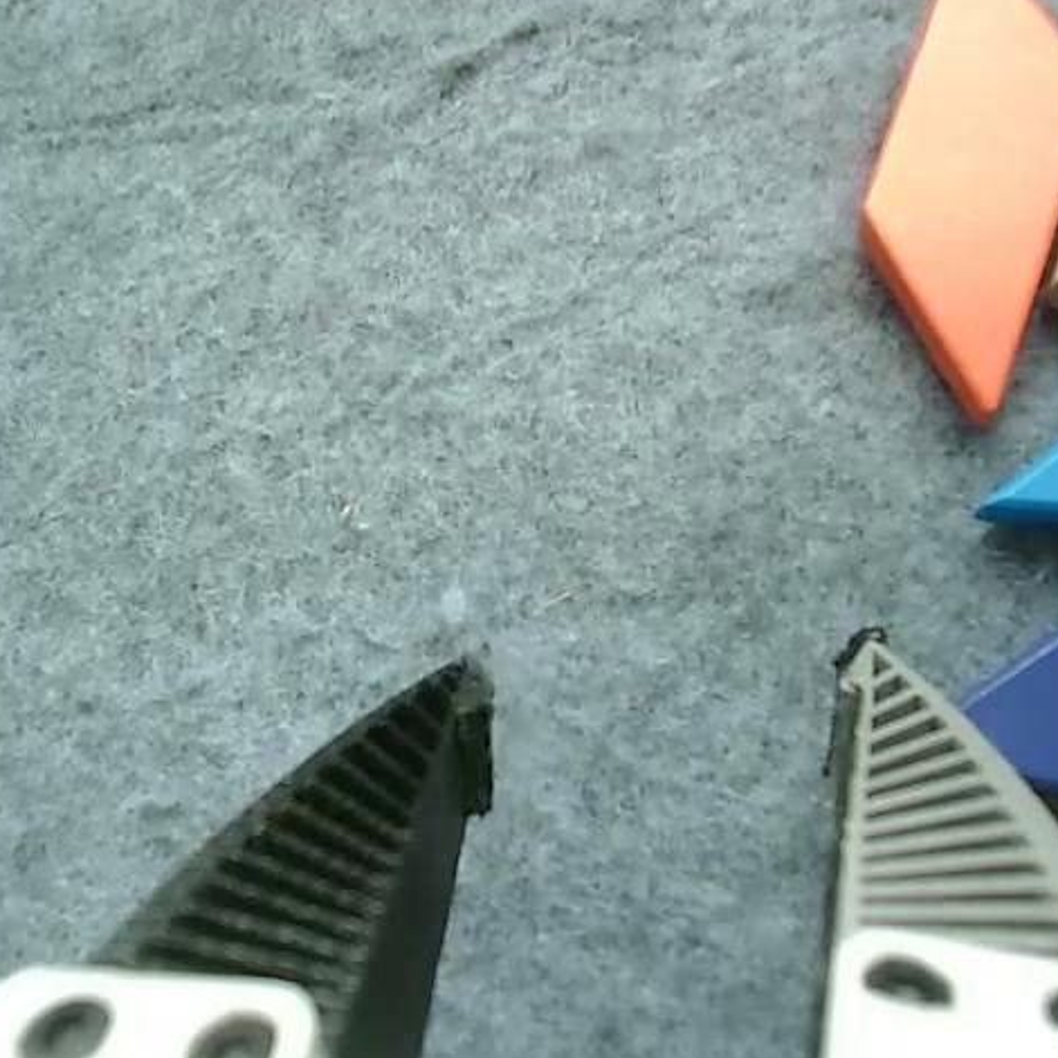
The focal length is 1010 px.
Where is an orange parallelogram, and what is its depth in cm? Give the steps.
Position in the image: (989, 124)
Opposite edges: (877, 168), (1057, 224)
Apparent size = √((1057 - 877)² + (224 - 168)²) = 189 px
Real size ≈ 2.5 cm
Distance from the camera = focal length × real size / apparent size = 1010 × 2.5 / 189 = 13.4 cm
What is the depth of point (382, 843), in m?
0.097
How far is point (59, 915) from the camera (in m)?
0.166
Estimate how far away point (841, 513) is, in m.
0.145
